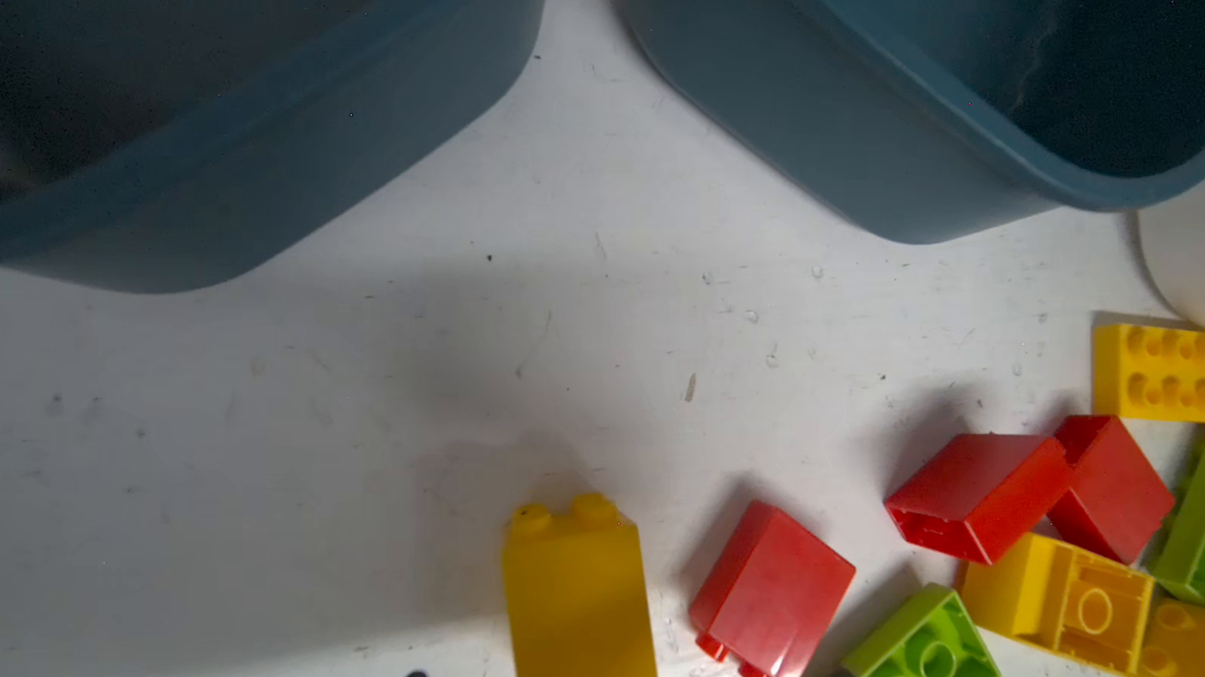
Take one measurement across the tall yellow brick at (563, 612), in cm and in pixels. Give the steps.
Real size ≈ 3.2 cm
Edge pixels: (509, 620), (647, 601)
Apparent size = √((647 - 509)² + (620 - 601)²) = 139 px
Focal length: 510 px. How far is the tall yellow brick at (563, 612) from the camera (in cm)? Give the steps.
Distance from the camera = focal length × real size / apparent size = 510 × 3.2 / 139 = 11.7 cm
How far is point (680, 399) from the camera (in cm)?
15.5
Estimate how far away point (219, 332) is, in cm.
12.9
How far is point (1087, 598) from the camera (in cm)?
16.6
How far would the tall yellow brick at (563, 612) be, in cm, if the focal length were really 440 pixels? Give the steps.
Distance from the camera = focal length × real size / apparent size = 440 × 3.2 / 139 = 10.1 cm
